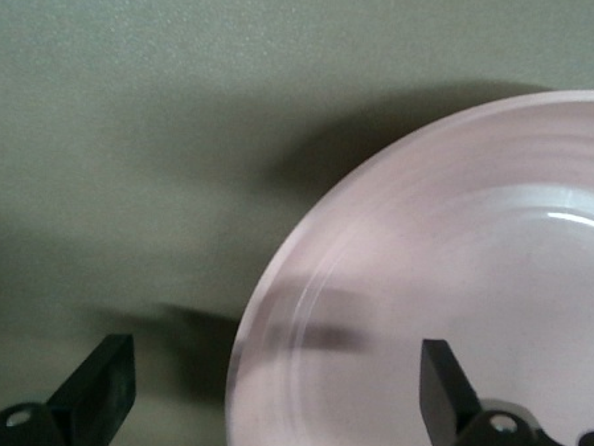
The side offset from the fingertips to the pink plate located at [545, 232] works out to 9 cm to the right.
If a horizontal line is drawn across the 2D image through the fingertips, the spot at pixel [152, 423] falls below it.
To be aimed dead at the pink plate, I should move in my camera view up.
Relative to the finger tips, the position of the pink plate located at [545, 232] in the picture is higher.
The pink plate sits 17 cm from the camera.
